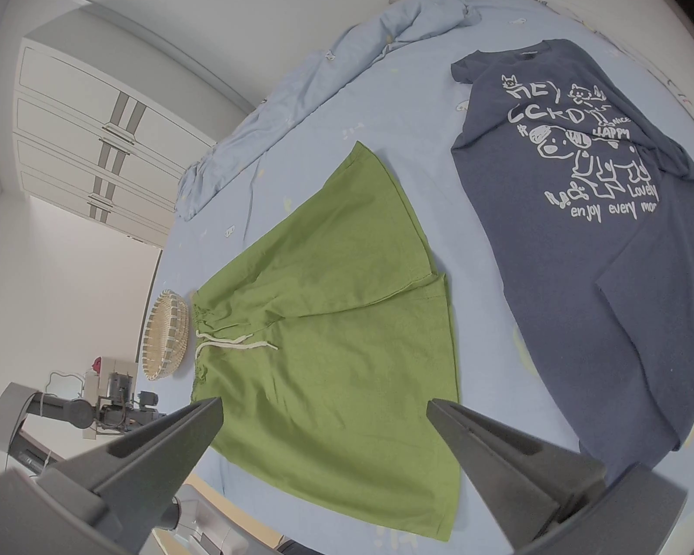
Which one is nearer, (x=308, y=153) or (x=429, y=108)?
(x=429, y=108)

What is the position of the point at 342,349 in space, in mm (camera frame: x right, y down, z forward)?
(-4, 85, 257)

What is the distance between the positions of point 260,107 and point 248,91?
75.3 cm

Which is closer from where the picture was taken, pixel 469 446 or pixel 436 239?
pixel 469 446

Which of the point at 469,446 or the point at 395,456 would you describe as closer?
the point at 469,446

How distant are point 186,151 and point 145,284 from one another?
7.011 ft

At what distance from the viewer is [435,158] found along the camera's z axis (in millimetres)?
289

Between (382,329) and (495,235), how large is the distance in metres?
0.154

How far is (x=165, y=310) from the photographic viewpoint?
1.947 feet

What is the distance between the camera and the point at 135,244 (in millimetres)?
1935

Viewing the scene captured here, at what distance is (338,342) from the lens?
26.3cm

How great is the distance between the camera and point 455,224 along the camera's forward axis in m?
0.244

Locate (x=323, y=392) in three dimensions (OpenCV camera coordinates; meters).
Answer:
(-0.026, 0.139, 0.251)

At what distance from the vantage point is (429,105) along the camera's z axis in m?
0.327

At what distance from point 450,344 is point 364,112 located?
1.522 ft

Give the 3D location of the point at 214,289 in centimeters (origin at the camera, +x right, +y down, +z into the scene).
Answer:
(-26.5, 2.0, 40.6)

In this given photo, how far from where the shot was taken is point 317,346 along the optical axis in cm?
27.8

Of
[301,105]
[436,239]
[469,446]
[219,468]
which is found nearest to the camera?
[469,446]

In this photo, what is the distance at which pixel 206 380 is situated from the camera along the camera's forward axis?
360 mm

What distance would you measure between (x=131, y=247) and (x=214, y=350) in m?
2.732

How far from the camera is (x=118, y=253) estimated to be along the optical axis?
5.881ft

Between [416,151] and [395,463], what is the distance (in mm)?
394

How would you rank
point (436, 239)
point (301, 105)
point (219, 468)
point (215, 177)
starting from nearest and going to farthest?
point (436, 239) → point (219, 468) → point (301, 105) → point (215, 177)
